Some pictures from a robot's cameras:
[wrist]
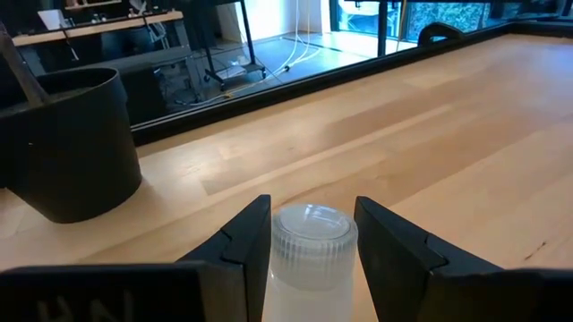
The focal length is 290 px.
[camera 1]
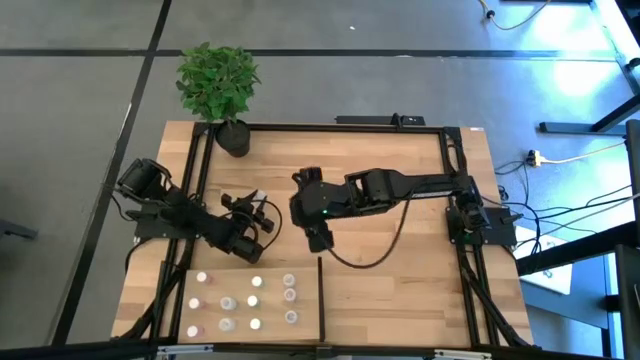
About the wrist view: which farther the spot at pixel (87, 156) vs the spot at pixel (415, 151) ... spot at pixel (415, 151)
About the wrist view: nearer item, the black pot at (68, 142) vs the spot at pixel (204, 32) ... black pot at (68, 142)
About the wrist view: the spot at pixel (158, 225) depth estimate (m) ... 0.23
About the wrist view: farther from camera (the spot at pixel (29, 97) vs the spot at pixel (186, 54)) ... spot at pixel (186, 54)
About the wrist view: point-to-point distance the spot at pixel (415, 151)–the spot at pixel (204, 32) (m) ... 3.24
